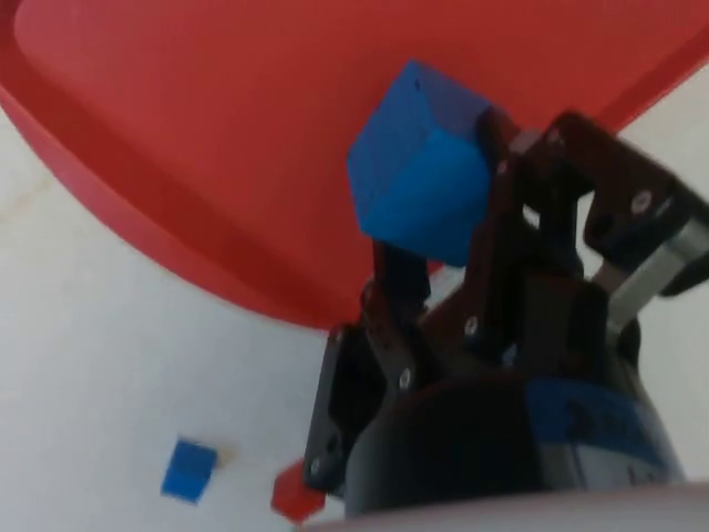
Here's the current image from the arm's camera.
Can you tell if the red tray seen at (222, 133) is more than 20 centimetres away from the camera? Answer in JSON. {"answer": true}
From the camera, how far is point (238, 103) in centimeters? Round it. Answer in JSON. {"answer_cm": 36}
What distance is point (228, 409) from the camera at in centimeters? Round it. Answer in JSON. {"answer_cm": 49}
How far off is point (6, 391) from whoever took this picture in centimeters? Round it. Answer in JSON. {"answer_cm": 49}
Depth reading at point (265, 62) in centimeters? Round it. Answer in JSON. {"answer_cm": 34}
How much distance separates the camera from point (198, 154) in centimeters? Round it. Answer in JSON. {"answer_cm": 37}
